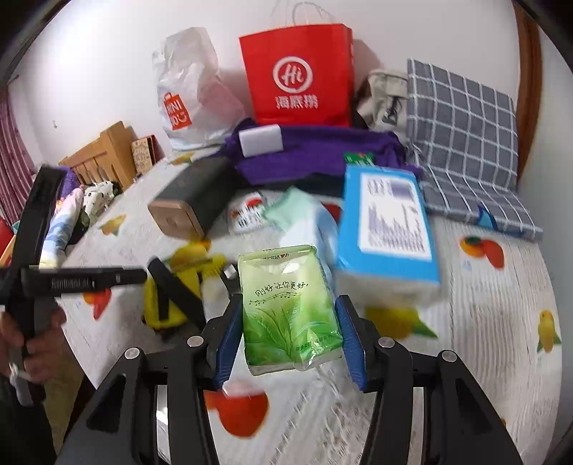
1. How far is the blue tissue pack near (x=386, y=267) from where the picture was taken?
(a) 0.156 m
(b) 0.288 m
a
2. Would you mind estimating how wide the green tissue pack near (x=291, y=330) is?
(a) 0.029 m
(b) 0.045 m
b
